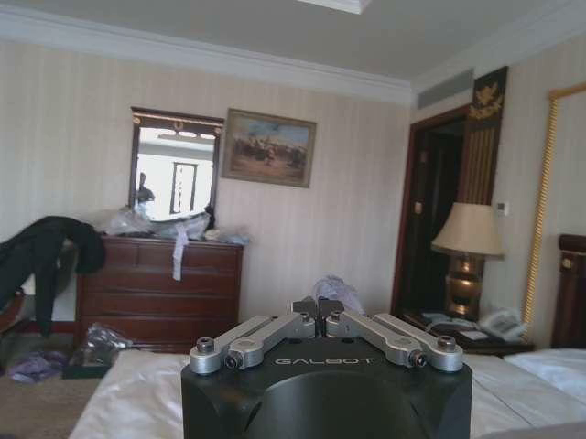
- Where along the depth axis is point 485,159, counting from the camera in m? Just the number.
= 2.53
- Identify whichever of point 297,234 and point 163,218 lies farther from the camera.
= point 297,234
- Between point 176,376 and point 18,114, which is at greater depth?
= point 18,114
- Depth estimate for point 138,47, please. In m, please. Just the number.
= 2.98
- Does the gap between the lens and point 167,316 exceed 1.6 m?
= yep
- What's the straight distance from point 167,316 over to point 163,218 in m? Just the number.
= 0.75
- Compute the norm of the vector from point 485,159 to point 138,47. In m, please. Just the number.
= 2.87
